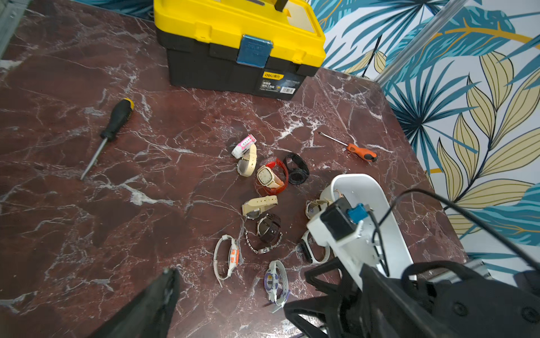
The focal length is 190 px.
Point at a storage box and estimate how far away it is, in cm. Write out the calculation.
Position in the image: (240, 46)
Endpoints: (166, 49), (323, 49)
Apparent size = 323 - 166 = 157 px
Physical size ~ 33.7 cm
Distance = focal length * physical size / apparent size = 190 * 33.7 / 157 = 40.8 cm
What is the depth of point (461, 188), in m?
0.644
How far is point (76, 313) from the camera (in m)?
0.243
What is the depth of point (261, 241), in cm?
37.0
